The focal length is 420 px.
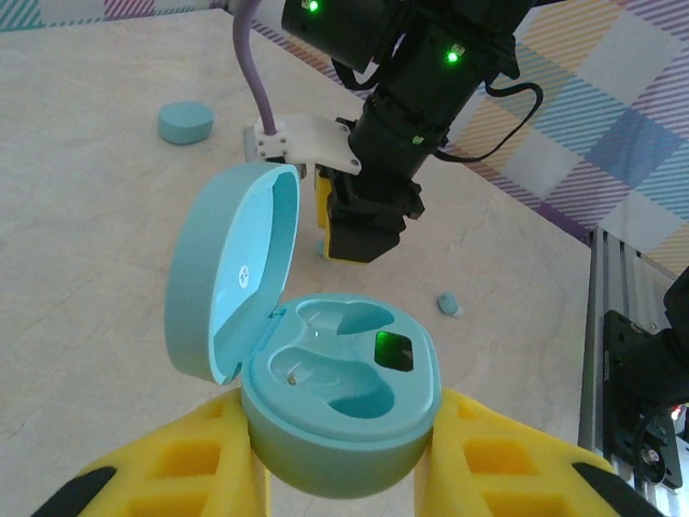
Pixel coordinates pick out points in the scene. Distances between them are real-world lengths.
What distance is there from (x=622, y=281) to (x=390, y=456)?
647 millimetres

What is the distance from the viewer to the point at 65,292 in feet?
0.944

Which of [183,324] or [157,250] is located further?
[157,250]

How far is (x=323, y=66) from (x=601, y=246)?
546 millimetres

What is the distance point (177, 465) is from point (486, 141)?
28.18 inches

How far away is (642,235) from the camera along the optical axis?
655 mm

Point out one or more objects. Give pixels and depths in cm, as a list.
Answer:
- open charging case (342, 393): 8.2 cm
- hinged lid (231, 275): 9.2 cm

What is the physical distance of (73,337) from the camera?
270mm

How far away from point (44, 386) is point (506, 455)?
0.892ft

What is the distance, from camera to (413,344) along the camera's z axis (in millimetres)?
95

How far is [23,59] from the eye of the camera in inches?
17.04

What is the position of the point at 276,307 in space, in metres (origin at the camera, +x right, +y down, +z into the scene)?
(-0.016, 0.012, 0.111)

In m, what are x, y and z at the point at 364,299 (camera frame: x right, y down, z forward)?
(0.007, 0.011, 0.113)

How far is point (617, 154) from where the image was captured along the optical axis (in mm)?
615

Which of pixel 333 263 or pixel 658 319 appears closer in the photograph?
pixel 333 263

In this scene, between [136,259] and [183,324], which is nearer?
[183,324]

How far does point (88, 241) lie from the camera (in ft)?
1.052

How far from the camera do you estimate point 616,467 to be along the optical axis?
14.24 inches
